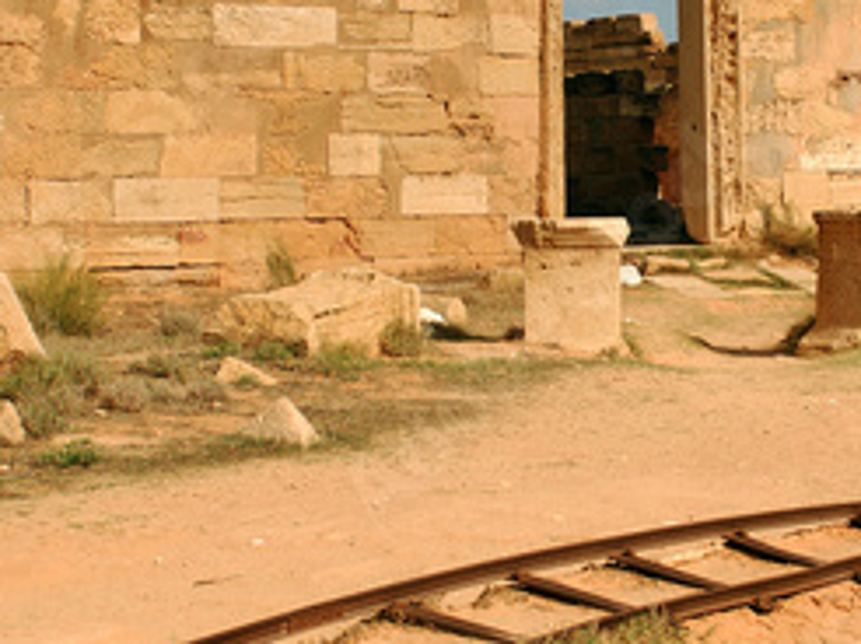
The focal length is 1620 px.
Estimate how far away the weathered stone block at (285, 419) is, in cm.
765.2
